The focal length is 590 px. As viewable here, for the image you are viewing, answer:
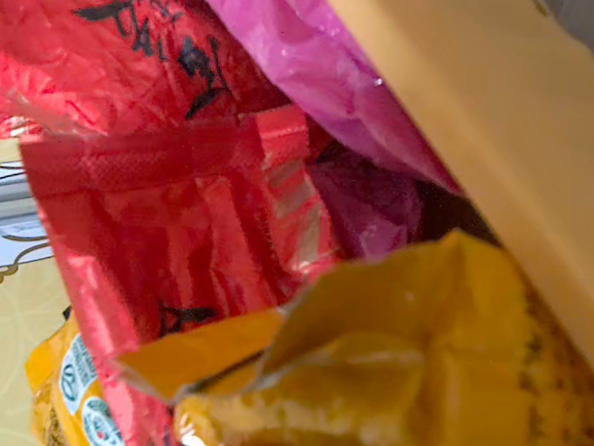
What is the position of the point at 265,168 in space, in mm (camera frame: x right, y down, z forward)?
(-5, -9, 118)

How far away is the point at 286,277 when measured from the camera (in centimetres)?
11.1

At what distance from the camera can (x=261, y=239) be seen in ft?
0.373

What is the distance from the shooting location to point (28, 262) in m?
0.687

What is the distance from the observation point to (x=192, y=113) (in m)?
0.139

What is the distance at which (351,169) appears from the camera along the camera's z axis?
0.116 metres

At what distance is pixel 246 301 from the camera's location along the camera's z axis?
0.361 feet

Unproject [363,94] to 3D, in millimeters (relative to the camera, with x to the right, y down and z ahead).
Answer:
(12, -19, 100)

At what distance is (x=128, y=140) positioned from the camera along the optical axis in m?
0.114

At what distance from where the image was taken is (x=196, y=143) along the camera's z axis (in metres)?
0.117

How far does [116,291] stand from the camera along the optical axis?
0.107 metres
